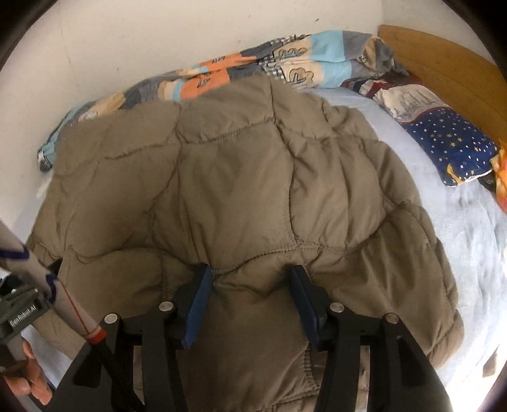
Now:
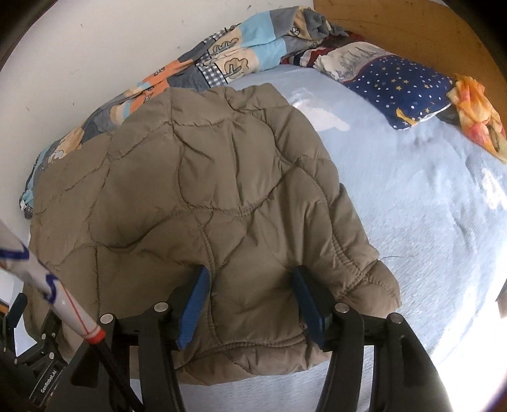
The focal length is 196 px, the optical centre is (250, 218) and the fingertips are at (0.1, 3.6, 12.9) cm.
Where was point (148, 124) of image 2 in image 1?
[245, 113]
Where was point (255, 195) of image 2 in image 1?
[364, 232]
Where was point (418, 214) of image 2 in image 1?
[457, 272]
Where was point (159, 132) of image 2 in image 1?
[264, 129]
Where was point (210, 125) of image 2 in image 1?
[315, 139]
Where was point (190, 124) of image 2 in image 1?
[297, 130]
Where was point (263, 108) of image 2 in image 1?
[360, 136]
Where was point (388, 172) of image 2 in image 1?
[440, 228]
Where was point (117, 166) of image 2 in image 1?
[197, 153]
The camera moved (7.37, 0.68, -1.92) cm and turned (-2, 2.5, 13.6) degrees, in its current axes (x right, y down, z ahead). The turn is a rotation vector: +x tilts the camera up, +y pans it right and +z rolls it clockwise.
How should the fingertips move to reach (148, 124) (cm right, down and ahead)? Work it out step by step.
Same point in image 1: (245, 113)
Lens distortion: too large to triangulate
Depth: about 16.3 cm
Right of the camera: about -10.5 cm
Down from the camera: about -9.6 cm
Offset = (right, down, depth) - fingertips = (-10.5, -9.6, 16.3) - (0.1, 3.6, 12.9) = (-10.6, -13.2, 3.4) cm
Between the fingers? no
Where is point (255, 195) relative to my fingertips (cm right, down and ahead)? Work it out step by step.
Same point in image 1: (364, 232)
Lens distortion: too large to triangulate
Depth: about 13.5 cm
Right of the camera = (x - centre x) * depth / focal length = (255 - 250) * 13.5 / 196 = 0.3 cm
Down from the camera = (y - centre y) * depth / focal length = (195 - 218) * 13.5 / 196 = -1.6 cm
Offset = (right, down, depth) - fingertips = (0.3, -1.6, 13.5) - (0.1, 3.6, 12.9) = (0.2, -5.2, 0.6) cm
Between the fingers? no
